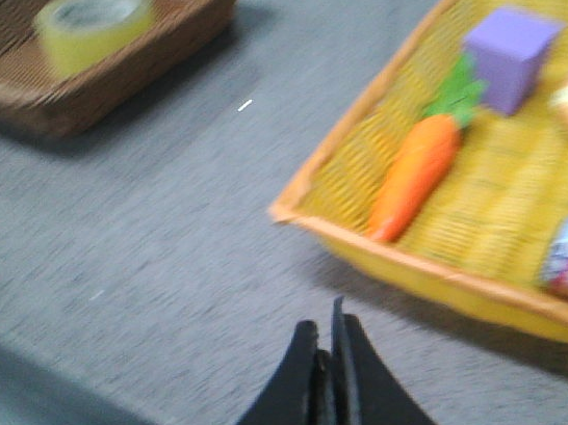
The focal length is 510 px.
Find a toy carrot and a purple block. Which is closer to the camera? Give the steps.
Toy carrot: pixel (428, 152), depth ~ 38.7 cm
Purple block: pixel (508, 44), depth ~ 43.3 cm
Compare the depths: 38.7 < 43.3
Closer: toy carrot
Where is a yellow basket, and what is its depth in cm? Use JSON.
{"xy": [471, 251], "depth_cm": 35.8}
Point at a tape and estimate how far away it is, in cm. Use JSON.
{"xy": [85, 25], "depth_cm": 53.1}
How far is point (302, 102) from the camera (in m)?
0.518
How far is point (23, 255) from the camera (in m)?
0.375
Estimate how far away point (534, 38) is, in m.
0.435
